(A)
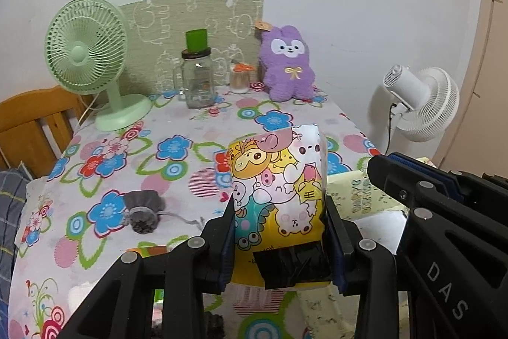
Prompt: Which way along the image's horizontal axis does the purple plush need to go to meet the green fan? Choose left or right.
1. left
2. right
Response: 1

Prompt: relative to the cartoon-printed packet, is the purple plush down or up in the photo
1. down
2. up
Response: 2

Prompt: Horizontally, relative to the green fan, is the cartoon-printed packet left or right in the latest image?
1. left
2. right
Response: 2

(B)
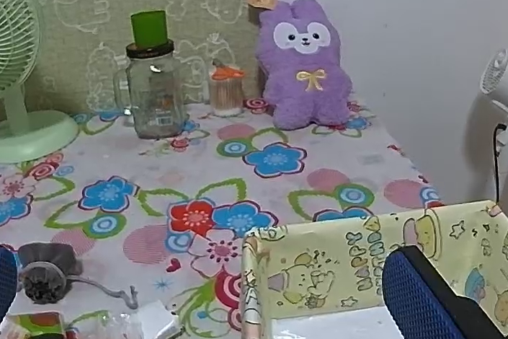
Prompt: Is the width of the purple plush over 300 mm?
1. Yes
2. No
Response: 2

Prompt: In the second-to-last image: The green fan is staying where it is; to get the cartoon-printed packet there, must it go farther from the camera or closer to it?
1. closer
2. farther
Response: 2

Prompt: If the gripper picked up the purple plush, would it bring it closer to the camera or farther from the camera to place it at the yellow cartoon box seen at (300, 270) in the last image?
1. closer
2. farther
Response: 1

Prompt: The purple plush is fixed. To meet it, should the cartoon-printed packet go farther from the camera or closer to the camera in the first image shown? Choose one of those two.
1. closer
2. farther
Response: 2

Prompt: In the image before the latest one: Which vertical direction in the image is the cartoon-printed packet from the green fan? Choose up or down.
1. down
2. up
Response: 1

